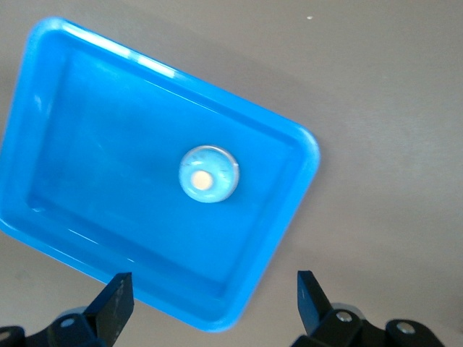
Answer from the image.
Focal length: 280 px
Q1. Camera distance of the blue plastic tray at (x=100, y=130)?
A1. 13 inches

